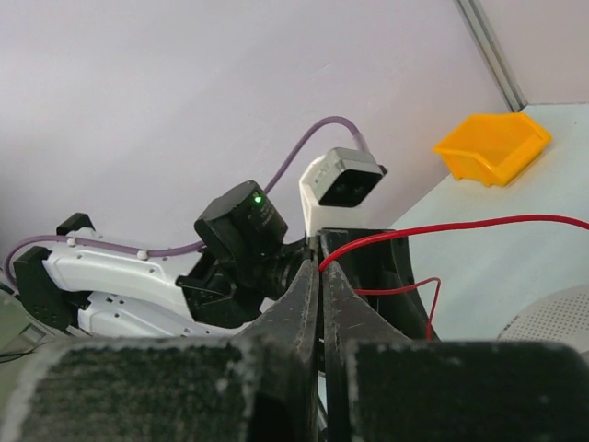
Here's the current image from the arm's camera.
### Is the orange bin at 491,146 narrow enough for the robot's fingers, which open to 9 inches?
Yes

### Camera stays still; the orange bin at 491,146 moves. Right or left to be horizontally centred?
Left

